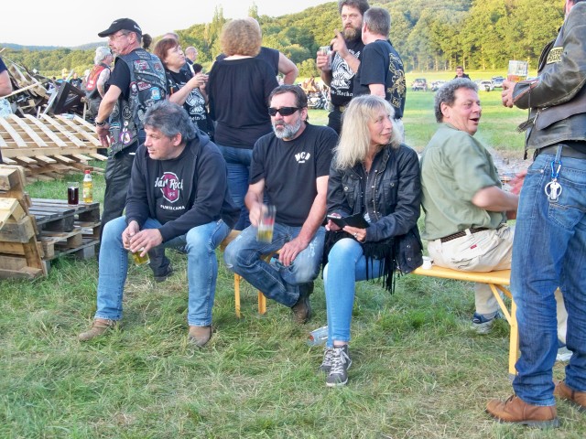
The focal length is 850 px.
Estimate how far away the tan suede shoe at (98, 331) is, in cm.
457.7
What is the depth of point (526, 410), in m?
3.385
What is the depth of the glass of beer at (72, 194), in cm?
615.0
